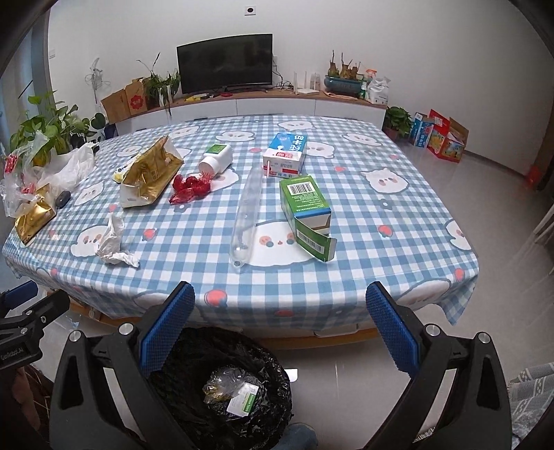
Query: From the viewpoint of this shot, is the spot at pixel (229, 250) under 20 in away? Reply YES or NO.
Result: YES.
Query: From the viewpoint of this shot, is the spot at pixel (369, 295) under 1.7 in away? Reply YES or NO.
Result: NO.
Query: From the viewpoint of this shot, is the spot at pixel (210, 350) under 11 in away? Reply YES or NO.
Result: NO.
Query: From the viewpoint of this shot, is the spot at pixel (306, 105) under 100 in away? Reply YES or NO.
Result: YES.
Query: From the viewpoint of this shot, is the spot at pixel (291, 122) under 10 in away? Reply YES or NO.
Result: NO.
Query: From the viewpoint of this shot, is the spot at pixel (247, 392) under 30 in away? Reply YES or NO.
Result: YES.
